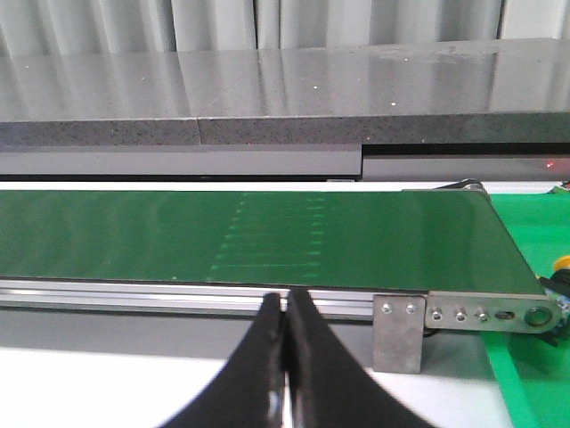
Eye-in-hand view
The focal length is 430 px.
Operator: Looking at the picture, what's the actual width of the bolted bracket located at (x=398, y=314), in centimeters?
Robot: 3.3
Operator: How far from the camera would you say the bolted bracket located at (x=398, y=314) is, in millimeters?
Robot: 297
